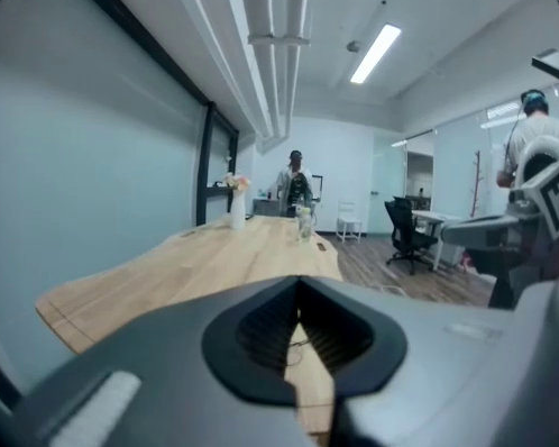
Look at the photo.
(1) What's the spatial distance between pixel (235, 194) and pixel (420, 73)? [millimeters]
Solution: 4017
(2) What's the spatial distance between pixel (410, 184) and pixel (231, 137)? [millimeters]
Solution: 3845
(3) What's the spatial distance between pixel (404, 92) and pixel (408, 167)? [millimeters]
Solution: 1865
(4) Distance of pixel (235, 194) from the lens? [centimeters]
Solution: 101.3
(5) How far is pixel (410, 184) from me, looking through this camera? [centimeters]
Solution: 315.2
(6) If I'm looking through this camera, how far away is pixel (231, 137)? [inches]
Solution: 87.6
